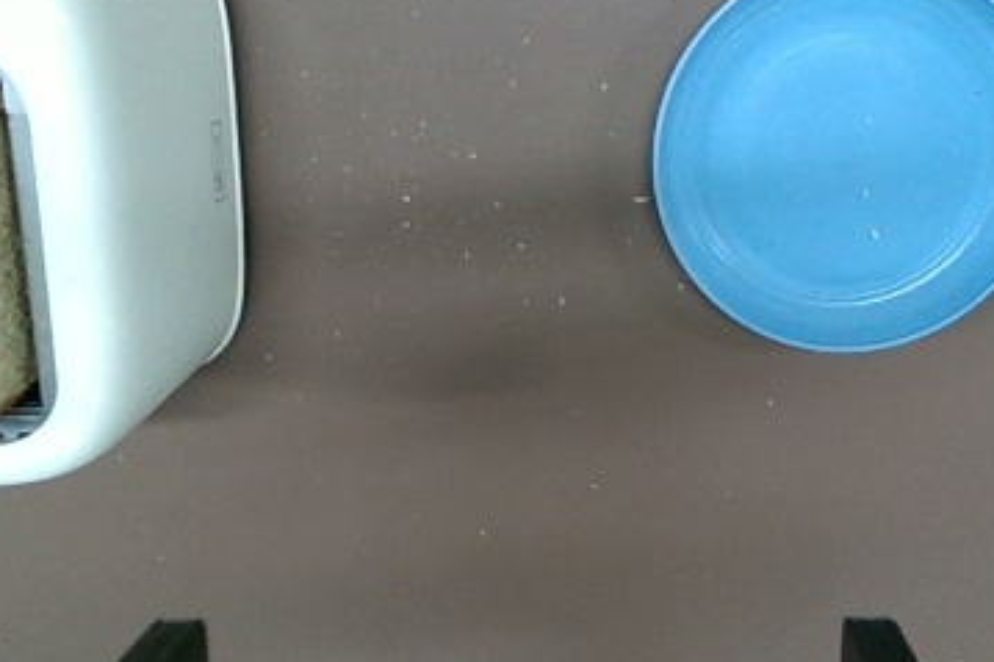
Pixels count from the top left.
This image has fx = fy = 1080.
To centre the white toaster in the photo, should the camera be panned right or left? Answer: left
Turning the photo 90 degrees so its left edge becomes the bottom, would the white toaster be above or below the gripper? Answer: below
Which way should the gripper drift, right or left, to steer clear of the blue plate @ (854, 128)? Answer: left
